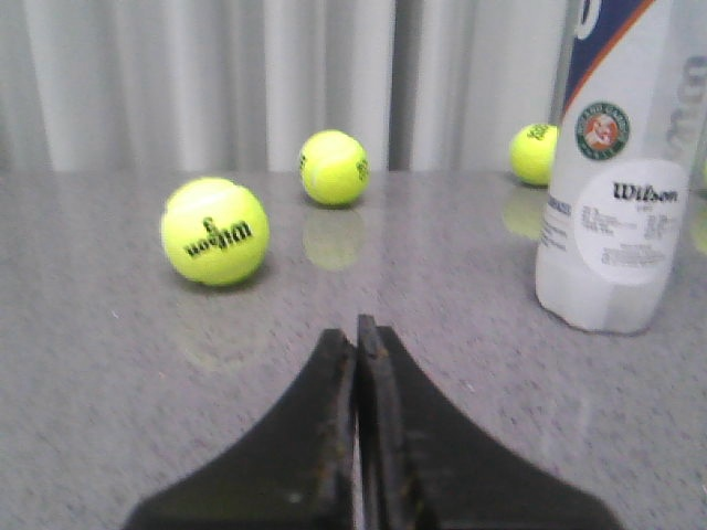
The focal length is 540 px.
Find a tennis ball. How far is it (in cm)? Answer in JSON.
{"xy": [214, 231], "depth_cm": 33.3}
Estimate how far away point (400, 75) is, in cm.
64.8
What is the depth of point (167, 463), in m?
0.218
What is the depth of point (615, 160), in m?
0.285
